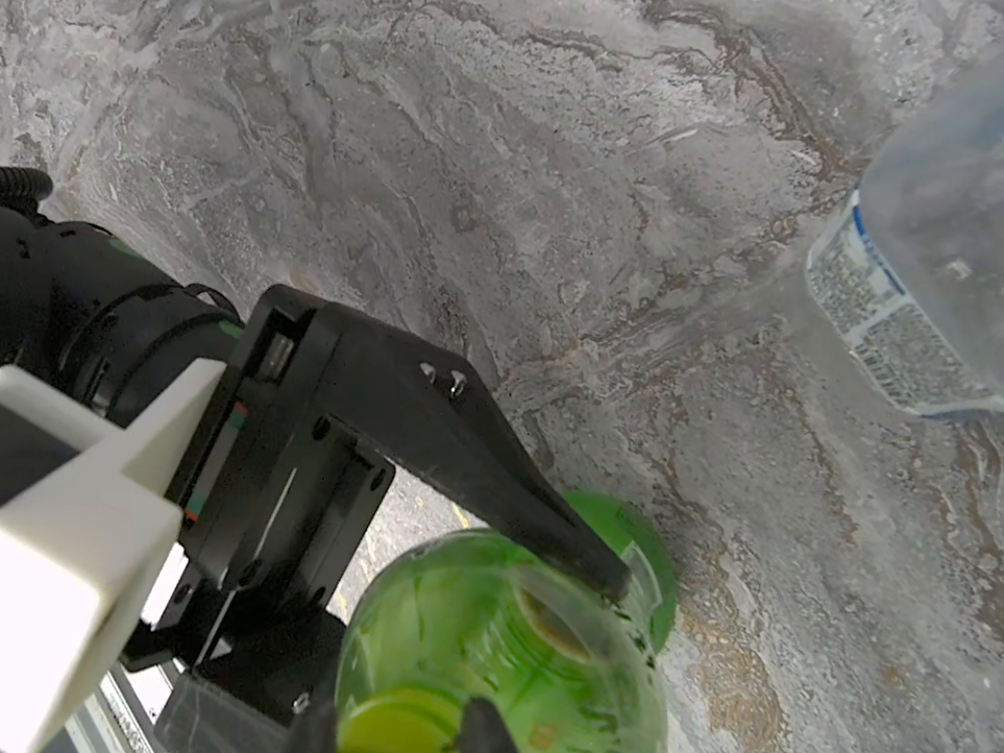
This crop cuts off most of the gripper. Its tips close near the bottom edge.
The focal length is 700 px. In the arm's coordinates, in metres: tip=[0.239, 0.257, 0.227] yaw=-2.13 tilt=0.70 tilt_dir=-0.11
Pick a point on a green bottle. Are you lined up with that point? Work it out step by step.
Green bottle: pixel (471, 622)
Where the gripper would land if lowered vertically: (414, 738)
Error right in the picture ≈ 0.000 m
Error up in the picture ≈ 0.008 m
Picture right, in the arm's axes = (cos(yaw), sin(yaw)) = (cos(-2.13), sin(-2.13)) = (-0.531, -0.848)
Picture up, in the arm's axes = (-sin(yaw), cos(yaw)) = (0.848, -0.531)
Move = error right × picture right + error up × picture up = 0.000 × (-0.531, -0.848) + 0.008 × (0.848, -0.531) = (0.007, -0.004) m
Goal = tip + move = (0.239, 0.257) + (0.007, -0.004) = (0.246, 0.253) m
Length of the move = √(0.007² + (-0.004)²) = 0.008 m
Lined up (within 0.02 m)? 0.008 < 0.02, so yes
